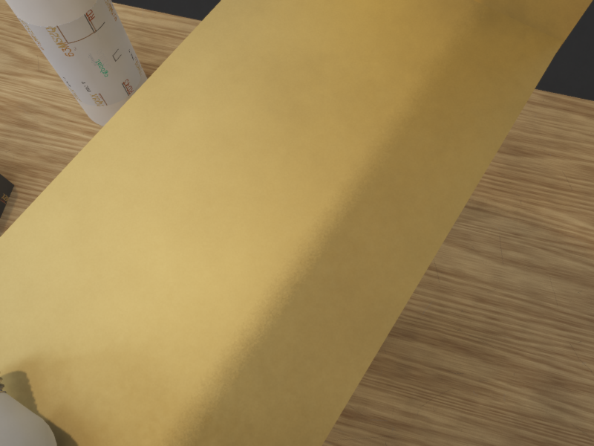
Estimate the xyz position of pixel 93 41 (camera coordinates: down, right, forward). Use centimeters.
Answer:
(-15.6, -17.6, 43.1)

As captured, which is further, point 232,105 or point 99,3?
point 99,3

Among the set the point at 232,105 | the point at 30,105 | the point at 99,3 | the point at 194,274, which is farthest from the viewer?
the point at 30,105

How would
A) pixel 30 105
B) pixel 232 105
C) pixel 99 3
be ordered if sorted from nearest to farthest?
pixel 232 105 < pixel 99 3 < pixel 30 105

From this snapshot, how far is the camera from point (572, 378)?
440 mm

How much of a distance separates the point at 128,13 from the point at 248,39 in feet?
1.369

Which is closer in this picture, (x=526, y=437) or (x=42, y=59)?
(x=526, y=437)

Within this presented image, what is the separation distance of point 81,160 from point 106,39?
257 mm

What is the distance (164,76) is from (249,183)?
0.074 m

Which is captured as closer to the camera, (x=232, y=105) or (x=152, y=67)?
(x=232, y=105)

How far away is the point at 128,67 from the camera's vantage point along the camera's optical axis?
1.590ft

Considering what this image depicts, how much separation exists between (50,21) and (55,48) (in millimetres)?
33

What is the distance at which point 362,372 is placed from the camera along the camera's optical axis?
195mm

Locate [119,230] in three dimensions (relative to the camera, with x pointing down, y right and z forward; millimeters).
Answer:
(3, -77, 218)

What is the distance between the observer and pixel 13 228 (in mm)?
219

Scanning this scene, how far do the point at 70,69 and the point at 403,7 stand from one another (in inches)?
12.76

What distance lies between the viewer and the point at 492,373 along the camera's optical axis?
443 mm

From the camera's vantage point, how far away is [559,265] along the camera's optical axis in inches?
18.82

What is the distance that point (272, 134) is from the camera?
23.4cm

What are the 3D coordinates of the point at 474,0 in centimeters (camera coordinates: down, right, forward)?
(-11.7, 9.4, 26.2)

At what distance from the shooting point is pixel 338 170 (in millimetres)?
227

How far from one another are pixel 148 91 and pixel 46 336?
0.122 metres

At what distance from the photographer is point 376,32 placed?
255 mm
